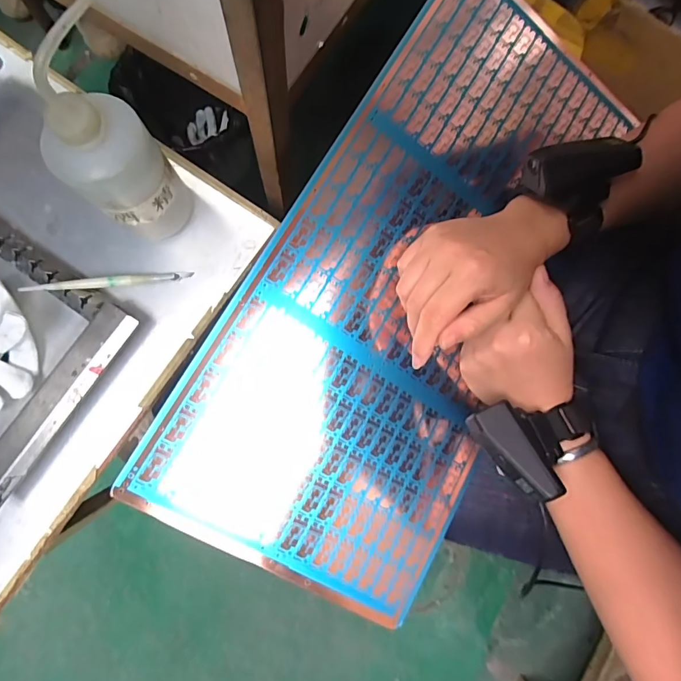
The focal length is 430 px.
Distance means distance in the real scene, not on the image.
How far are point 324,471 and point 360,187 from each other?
218mm

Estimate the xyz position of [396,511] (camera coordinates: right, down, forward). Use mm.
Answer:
(43, 131, 363)

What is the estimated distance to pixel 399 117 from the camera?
32.6 cm

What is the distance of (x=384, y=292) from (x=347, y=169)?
100mm

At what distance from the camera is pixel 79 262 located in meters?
0.41

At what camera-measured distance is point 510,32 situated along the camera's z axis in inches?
13.68

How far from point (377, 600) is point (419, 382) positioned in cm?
17.0

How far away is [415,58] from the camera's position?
1.061 feet

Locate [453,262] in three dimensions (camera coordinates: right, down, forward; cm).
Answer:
(7.8, -5.6, 30.2)

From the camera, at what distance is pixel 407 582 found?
1.223 ft

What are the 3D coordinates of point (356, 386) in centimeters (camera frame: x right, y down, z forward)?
(1.1, 3.3, 34.5)

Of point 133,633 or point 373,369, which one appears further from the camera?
point 133,633

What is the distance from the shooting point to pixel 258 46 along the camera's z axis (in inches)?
9.38

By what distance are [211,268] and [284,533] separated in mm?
244

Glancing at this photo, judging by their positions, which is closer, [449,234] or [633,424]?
[449,234]

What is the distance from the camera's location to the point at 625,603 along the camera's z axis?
31.7 centimetres

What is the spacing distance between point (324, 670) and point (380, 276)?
88.2 centimetres

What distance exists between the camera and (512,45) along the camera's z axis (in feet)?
1.15

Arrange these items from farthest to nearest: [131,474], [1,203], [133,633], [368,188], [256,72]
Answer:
[133,633]
[1,203]
[368,188]
[131,474]
[256,72]

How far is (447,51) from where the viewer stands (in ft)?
1.09

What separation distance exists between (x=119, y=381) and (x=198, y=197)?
0.20m

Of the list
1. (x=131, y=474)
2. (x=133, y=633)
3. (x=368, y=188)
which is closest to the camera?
(x=131, y=474)

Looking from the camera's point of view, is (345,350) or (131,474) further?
(345,350)
